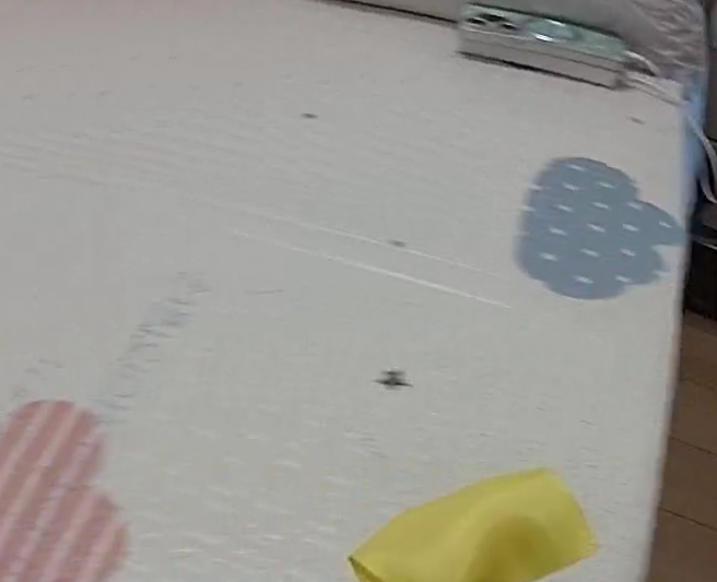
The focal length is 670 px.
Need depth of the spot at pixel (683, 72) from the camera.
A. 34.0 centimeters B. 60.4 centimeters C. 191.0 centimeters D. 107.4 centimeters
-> B
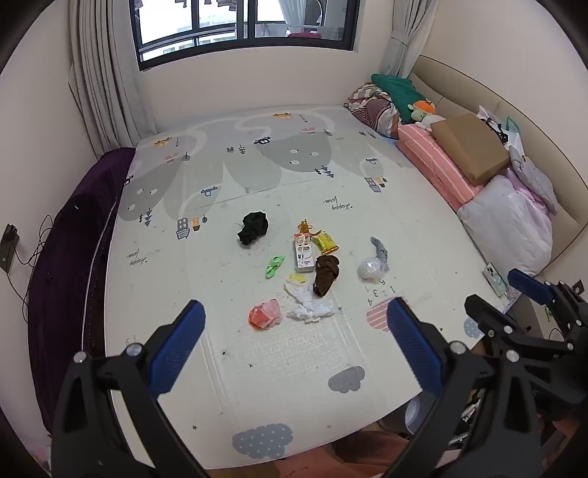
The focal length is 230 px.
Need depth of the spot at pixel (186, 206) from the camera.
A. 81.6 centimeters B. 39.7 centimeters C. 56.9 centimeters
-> A
